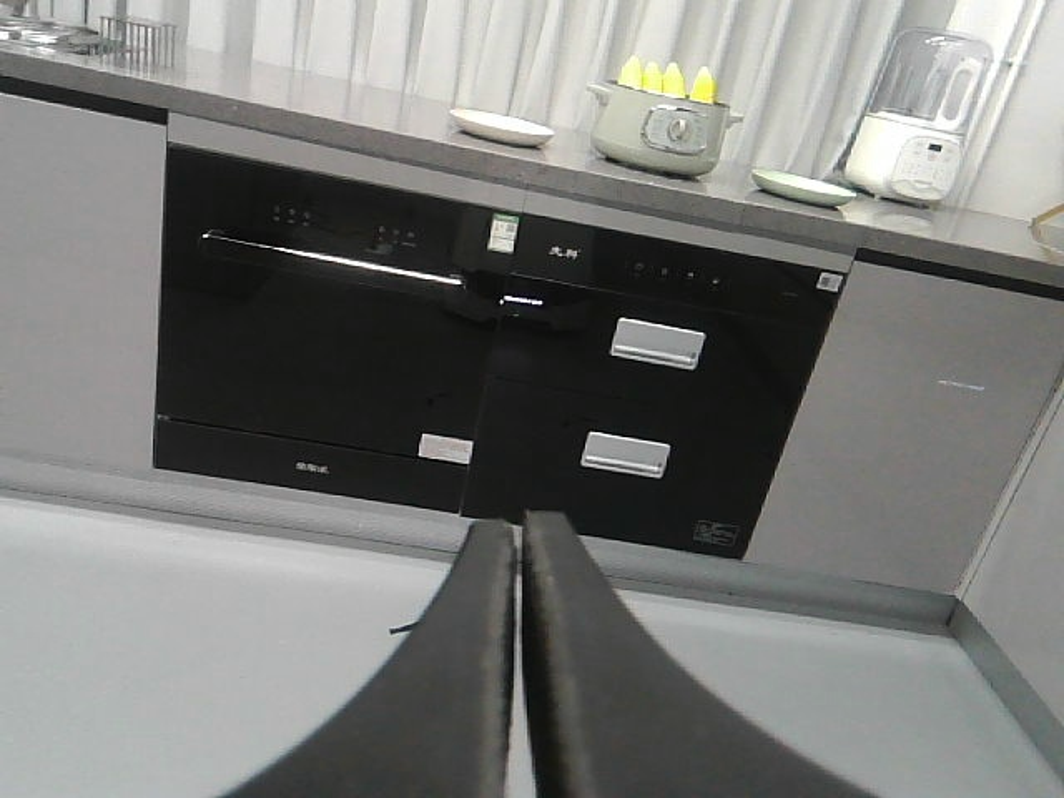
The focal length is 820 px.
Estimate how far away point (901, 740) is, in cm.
143.6
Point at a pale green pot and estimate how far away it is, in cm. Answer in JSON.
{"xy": [664, 132], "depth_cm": 143.4}
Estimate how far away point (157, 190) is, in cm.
135.1
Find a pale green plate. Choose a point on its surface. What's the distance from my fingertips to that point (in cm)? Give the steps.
Where the fingertips would meet: at (513, 568), depth ≈ 12.0 cm
Pale green plate: at (802, 187), depth ≈ 163.4 cm
Ahead = object depth - fingertip depth = 163.4 - 12.0 = 151.4 cm
Right of the fingertips ≈ 57.6 cm
Down from the fingertips ≈ -38.1 cm
Straight-line distance = sqrt(ahead^2 + right^2 + down^2) = sqrt(151.4^2 + 57.6^2 + (-38.1)^2) = 166.4 cm
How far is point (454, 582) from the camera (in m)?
0.093
